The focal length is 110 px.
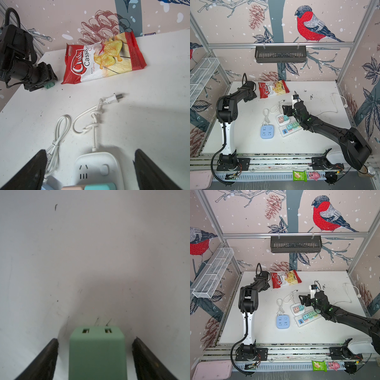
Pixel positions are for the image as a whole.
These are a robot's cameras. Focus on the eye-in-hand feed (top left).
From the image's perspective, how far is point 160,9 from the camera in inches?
14.28

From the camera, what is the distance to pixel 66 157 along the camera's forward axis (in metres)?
0.273

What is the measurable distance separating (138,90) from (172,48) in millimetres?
171

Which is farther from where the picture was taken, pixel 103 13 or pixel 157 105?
pixel 103 13

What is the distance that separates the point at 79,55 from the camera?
410 mm

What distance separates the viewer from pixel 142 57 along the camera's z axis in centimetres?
33.4

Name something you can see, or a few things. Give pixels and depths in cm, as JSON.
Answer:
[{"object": "two-pin plug", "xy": [113, 98], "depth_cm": 28.6}, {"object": "small white power strip", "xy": [97, 166], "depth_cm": 21.1}]

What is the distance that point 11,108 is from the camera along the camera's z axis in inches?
19.07

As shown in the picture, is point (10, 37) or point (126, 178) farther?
point (10, 37)

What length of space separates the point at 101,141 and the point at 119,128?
52mm

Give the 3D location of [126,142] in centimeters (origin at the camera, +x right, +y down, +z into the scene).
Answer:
(6.9, 9.9, 24.3)

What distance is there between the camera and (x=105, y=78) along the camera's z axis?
0.369 metres

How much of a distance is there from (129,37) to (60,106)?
338 mm

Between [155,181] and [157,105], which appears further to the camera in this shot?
[157,105]

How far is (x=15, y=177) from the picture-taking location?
0.062 m

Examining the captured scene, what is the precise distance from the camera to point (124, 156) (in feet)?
0.757

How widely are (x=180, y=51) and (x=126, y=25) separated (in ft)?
0.731

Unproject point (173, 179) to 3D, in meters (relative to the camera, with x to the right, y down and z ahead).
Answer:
(0.132, 0.134, 0.190)
